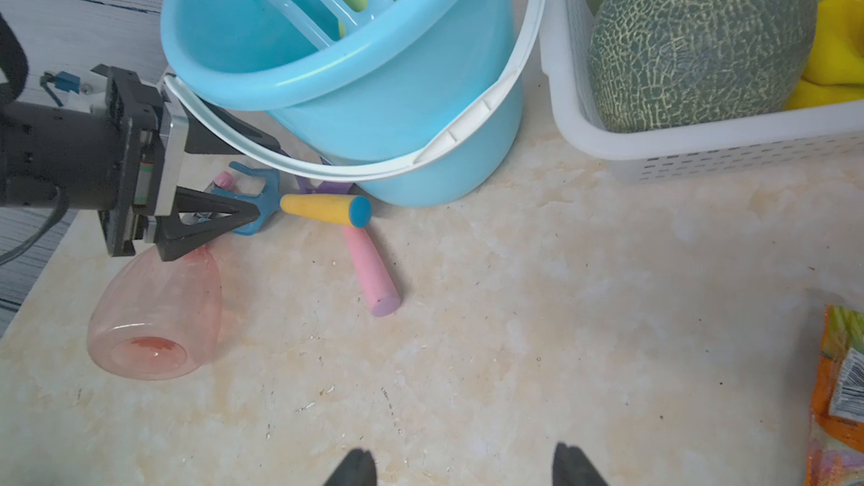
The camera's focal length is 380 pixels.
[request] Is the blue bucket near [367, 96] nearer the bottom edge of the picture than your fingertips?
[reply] no
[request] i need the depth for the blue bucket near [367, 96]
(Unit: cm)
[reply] 18.6
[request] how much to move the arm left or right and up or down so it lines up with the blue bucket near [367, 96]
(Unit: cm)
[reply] 4.9 to the left, 6.0 up
